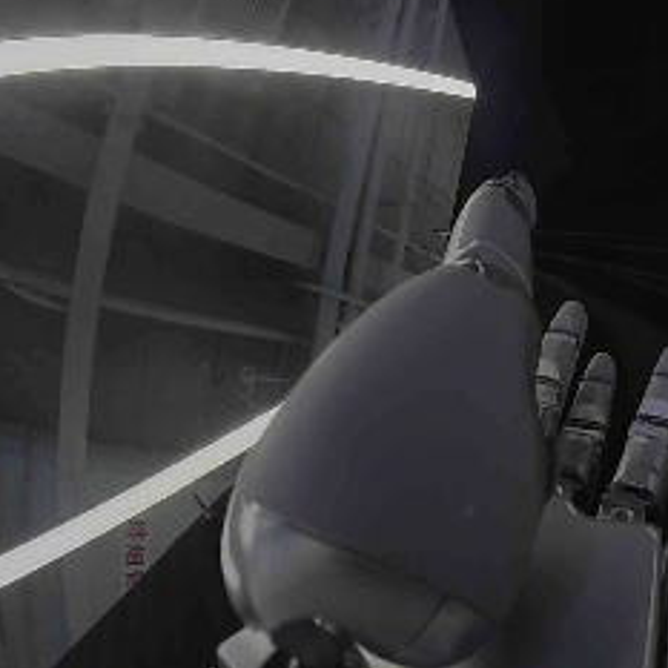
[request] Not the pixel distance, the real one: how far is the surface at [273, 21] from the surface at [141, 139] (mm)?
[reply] approx 1073mm
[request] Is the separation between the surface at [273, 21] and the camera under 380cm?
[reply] Yes.
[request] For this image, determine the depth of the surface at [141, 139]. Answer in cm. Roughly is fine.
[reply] About 190cm from the camera.
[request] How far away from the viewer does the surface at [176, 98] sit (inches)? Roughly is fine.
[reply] Depth: 77in.
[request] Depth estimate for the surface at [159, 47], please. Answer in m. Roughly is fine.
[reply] That's 1.21m.
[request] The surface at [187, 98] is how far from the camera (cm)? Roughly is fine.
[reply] Around 198cm.
